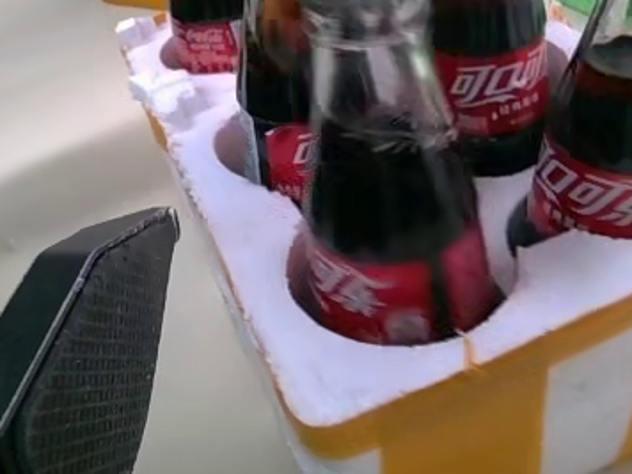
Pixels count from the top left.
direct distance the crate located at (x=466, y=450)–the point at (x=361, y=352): 4 centimeters
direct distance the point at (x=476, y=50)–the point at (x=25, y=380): 21 centimeters
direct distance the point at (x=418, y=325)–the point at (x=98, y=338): 11 centimeters
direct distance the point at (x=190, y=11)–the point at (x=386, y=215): 17 centimeters
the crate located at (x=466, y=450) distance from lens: 19 centimeters
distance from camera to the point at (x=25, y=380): 6 centimeters
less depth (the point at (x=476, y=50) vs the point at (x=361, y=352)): the point at (x=361, y=352)
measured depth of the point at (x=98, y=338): 7 centimeters
